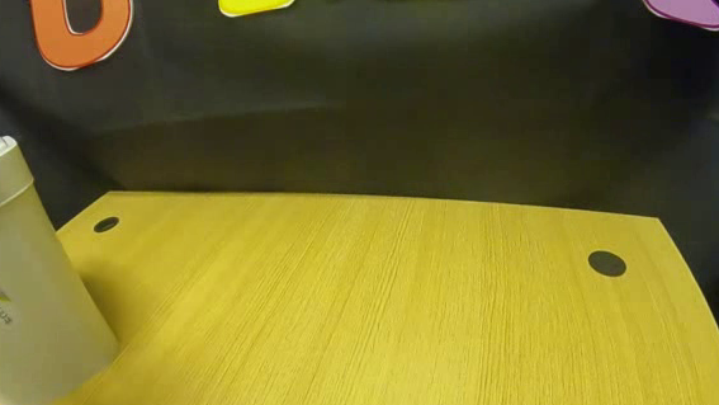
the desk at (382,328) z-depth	15.1 in
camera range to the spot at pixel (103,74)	22.1 in
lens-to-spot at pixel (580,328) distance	14.2 in
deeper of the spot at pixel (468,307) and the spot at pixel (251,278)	The spot at pixel (251,278)
